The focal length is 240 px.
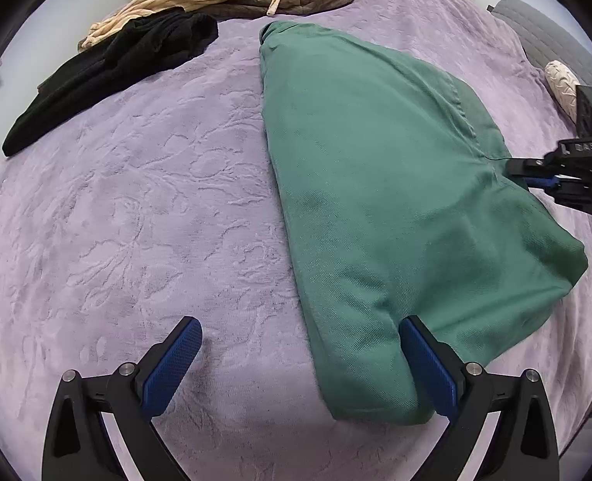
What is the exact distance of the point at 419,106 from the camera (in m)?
0.15

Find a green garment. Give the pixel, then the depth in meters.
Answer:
(374, 187), 0.123 meters

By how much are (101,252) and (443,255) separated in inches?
8.86

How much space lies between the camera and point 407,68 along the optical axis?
0.529ft

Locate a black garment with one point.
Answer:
(103, 74)

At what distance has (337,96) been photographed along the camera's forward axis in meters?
0.14

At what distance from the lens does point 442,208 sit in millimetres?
120

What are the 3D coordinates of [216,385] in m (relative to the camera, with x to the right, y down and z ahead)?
(-0.046, 0.083, 0.114)

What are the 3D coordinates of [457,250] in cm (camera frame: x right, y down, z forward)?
(9.5, 0.5, 11.9)

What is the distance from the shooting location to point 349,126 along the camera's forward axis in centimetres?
13.5

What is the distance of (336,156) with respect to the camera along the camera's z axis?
13.0cm

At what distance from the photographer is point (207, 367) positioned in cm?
11.8

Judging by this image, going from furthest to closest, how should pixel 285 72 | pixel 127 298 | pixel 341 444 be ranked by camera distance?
pixel 285 72 > pixel 127 298 > pixel 341 444

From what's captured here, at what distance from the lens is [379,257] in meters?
0.11

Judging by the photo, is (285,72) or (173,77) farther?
(173,77)

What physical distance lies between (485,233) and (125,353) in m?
0.25

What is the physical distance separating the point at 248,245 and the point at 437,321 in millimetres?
123

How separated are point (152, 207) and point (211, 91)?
144 mm

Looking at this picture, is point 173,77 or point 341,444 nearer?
point 341,444

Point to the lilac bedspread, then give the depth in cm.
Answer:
(142, 217), 14.6 cm
